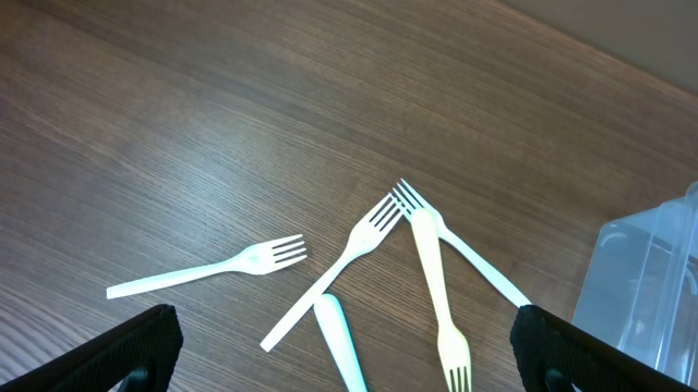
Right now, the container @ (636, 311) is 0.276 metres from the gripper tips.
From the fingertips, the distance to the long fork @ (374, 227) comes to 0.233 metres.
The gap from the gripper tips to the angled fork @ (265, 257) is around 0.226 metres.
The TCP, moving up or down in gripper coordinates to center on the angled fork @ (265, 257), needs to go 0.111 metres down.
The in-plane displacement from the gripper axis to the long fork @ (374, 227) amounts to 0.023 metres right and 0.097 metres down.
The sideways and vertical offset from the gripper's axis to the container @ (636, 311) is 0.214 metres right and 0.120 metres down.
